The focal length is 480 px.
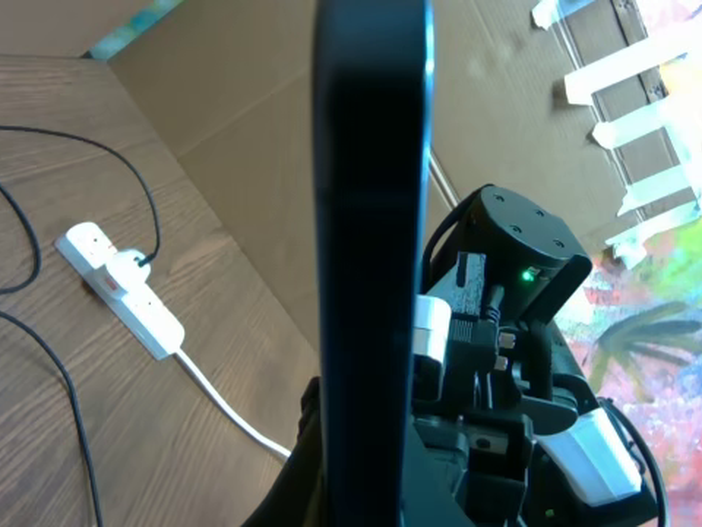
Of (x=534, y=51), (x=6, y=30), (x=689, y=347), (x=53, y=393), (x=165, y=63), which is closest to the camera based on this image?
(x=53, y=393)

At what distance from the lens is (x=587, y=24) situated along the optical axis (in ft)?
2.70

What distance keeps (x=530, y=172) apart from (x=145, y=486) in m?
0.82

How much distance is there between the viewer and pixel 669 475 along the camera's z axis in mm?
1164

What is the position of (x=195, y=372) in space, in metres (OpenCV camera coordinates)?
(-0.227, 0.159, 0.699)

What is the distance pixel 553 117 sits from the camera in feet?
2.89

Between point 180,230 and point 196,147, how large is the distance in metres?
0.20

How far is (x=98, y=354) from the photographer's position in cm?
57.8

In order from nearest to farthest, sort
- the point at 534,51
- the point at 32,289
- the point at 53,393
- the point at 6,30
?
the point at 53,393 → the point at 32,289 → the point at 6,30 → the point at 534,51

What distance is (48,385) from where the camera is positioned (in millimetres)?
506

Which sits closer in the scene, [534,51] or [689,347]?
[534,51]

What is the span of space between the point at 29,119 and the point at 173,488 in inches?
20.84

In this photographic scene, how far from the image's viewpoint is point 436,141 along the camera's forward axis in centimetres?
91.1

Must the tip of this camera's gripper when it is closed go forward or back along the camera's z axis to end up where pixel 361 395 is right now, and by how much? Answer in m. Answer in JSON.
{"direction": "back", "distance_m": 0.037}

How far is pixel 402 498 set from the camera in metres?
0.07

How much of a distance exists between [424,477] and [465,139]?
907 millimetres

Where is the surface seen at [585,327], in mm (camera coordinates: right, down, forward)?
(524, 142, 1039)

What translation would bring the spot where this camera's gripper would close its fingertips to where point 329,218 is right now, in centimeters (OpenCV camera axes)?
(-0.4, -3.9, -4.5)

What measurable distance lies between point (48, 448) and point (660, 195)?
41.81 inches

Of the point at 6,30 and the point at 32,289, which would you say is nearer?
the point at 32,289

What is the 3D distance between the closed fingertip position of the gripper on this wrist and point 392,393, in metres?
0.04

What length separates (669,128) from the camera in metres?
0.87

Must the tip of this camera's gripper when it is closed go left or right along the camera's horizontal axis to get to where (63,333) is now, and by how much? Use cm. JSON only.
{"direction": "left", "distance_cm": 33.1}

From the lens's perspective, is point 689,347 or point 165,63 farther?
point 689,347

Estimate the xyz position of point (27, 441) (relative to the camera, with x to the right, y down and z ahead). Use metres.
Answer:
(-0.310, 0.170, 0.460)

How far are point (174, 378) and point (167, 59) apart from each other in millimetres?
601

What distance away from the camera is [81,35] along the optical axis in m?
0.78
